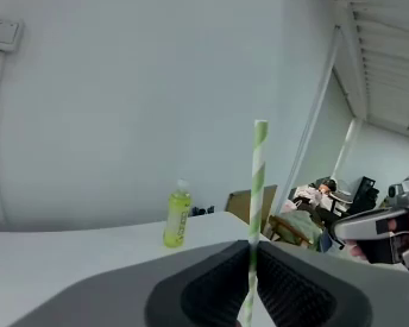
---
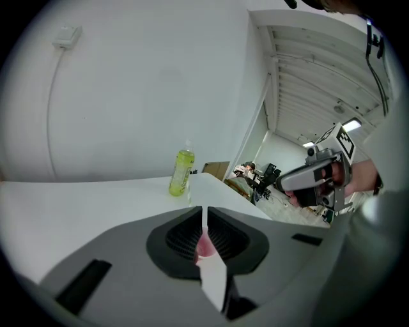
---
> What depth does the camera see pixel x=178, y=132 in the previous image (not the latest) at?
Maybe 0.708 meters.
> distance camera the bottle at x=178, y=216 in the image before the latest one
Looks like 0.494 meters.
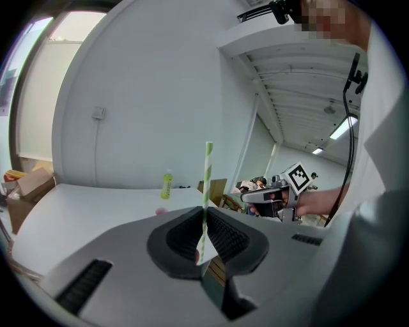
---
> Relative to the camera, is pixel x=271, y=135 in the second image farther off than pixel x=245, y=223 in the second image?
Yes.
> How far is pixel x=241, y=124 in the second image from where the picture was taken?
I'd say 1.181 meters.
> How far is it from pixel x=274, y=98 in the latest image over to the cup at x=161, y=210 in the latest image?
I get 2.695 meters.
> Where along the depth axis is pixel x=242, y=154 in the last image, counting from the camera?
The depth is 1.669 meters.
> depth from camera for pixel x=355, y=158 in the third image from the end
Around 3.879 meters.
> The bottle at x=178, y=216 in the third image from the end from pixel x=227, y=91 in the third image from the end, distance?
About 0.571 meters.
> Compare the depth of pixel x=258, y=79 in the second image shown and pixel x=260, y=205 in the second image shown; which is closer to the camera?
The nearer one is pixel x=258, y=79 in the second image shown.
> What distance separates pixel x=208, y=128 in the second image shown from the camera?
It's 0.724 meters away.
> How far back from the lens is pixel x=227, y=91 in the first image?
It's 0.769 meters away.
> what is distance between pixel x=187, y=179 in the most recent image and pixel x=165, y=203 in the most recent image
0.478 meters
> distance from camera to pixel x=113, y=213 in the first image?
0.646 meters, roughly.
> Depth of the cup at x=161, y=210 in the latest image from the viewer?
0.423 meters, roughly.
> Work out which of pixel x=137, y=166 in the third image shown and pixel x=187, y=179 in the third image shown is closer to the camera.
Pixel x=137, y=166 in the third image shown is nearer.
